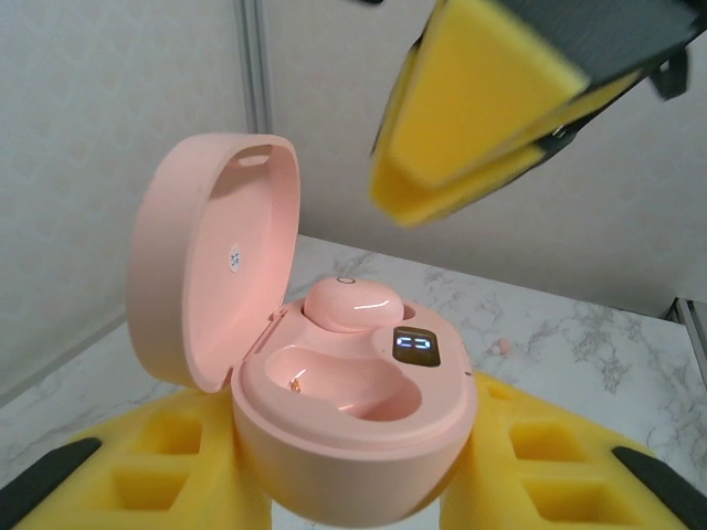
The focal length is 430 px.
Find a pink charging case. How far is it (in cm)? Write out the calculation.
Position in the image: (329, 414)
Endpoints: (152, 182), (433, 498)
Span in the image = sqrt((433 - 152)^2 + (498 - 182)^2) = 423 px
True span ≈ 6.6 cm
Depth = focal length * true span / span in the image = 430 * 6.6 / 423 = 6.7 cm
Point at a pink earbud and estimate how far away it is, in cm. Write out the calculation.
Position in the image: (339, 304)
Endpoints: (304, 305), (402, 305)
Span in the image = 402 - 304 = 98 px
True span ≈ 2.1 cm
Depth = focal length * true span / span in the image = 430 * 2.1 / 98 = 9.2 cm
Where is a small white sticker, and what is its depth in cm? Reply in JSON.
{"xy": [234, 260], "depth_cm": 9.7}
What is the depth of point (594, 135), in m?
0.591
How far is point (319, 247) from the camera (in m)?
0.767
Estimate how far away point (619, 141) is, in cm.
58.4
